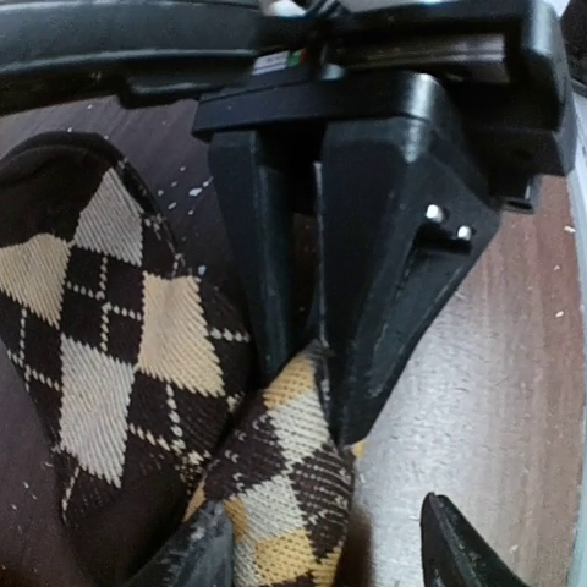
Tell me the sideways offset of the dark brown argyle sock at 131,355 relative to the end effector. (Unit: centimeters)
6 cm to the left to line up with the dark brown argyle sock at 131,355.
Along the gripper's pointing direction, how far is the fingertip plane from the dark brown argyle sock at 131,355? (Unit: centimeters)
The dark brown argyle sock at 131,355 is 3 cm ahead.
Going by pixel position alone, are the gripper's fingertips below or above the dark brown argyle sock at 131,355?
The gripper's fingertips appear below the dark brown argyle sock at 131,355 in the image.
